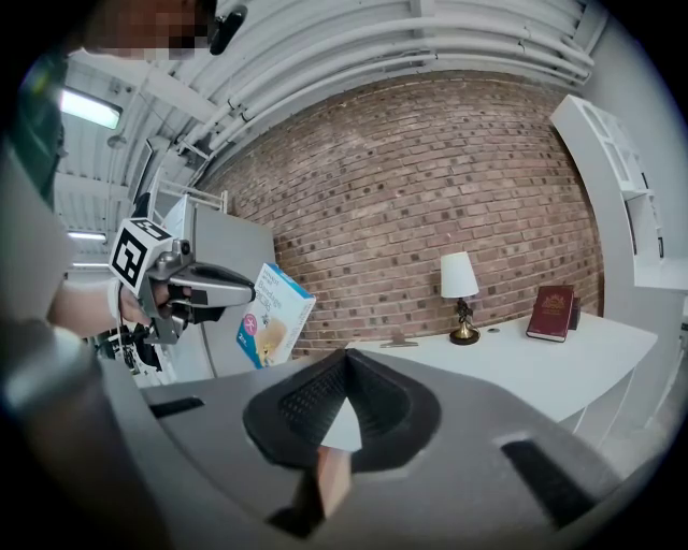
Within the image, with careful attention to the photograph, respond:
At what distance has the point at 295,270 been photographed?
99.6cm

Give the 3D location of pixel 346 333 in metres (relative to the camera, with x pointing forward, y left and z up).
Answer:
(0.884, 0.000, -0.366)

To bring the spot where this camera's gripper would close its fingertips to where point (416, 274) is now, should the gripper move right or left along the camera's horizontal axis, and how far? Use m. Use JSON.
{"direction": "right", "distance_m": 0.355}

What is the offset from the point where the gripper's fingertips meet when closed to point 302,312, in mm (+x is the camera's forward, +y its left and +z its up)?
(62, 40, 7)

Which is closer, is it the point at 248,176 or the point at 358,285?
the point at 358,285

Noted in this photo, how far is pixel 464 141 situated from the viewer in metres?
0.660

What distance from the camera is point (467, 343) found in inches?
21.41

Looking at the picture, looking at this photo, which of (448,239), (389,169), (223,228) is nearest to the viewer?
(223,228)

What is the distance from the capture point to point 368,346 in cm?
77.6

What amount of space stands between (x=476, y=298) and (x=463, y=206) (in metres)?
0.463

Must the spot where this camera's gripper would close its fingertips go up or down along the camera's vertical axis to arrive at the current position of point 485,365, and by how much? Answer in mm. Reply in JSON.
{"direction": "down", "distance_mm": 260}

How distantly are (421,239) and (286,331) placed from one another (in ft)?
2.530

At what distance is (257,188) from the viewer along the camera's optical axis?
3.710 feet

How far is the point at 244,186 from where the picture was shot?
1189mm

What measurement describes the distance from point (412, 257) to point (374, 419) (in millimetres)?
789

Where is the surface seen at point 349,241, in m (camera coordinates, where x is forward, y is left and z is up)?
(0.882, -0.018, 0.155)

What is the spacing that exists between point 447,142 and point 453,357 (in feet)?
3.572

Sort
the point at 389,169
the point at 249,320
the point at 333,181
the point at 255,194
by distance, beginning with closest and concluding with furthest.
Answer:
the point at 249,320, the point at 389,169, the point at 333,181, the point at 255,194

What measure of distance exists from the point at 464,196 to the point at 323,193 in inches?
31.46

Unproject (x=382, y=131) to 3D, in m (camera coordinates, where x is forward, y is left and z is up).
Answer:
(0.817, -0.220, 0.856)

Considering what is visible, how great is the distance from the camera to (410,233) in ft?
2.559

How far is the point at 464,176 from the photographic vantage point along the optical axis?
67.8 cm

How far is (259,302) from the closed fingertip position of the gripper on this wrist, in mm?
137

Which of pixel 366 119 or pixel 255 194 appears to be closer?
pixel 366 119

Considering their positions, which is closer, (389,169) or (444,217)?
(444,217)

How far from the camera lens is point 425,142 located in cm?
73.8

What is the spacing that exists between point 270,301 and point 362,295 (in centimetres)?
70.3
